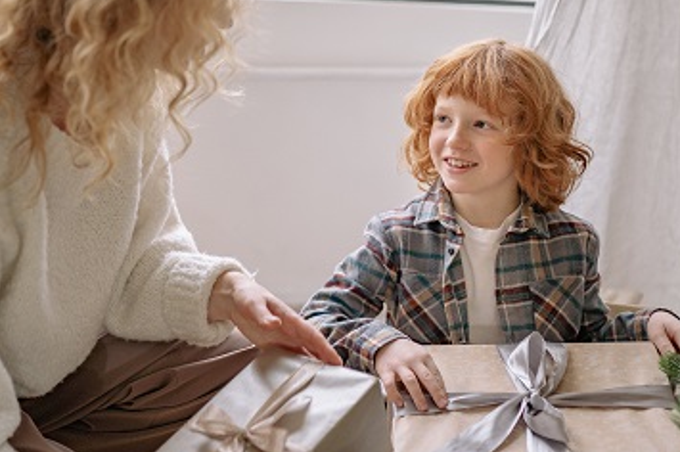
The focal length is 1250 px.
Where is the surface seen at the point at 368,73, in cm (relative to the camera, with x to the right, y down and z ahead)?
(6, -30, 250)

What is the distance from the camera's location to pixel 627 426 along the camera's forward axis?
1528 millimetres

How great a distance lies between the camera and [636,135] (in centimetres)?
221

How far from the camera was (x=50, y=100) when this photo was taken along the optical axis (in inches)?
53.3

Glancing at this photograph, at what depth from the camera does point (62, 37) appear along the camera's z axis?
4.30 ft

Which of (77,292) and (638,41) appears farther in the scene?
(638,41)

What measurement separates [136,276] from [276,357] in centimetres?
24

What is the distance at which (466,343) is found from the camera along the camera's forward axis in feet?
6.06

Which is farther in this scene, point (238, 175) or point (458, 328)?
point (238, 175)

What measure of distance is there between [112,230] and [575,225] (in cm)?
74

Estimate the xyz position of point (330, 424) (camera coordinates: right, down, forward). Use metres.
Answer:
(-0.01, 0.21, 1.32)

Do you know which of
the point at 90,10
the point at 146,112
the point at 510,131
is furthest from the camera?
the point at 510,131

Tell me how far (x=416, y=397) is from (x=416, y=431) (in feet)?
0.20

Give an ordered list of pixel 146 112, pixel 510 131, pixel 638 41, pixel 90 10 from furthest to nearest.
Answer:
pixel 638 41 > pixel 510 131 > pixel 146 112 > pixel 90 10

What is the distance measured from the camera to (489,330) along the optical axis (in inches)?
73.4

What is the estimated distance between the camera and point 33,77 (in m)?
1.33

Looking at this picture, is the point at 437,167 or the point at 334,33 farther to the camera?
the point at 334,33

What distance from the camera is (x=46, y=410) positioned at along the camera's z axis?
152 centimetres

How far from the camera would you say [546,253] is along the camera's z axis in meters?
1.86

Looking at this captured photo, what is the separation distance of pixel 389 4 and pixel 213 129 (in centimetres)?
45

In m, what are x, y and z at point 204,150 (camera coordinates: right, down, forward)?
(-0.26, -0.14, 2.37)

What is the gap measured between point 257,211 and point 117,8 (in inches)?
47.3

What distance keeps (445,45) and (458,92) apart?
2.54ft
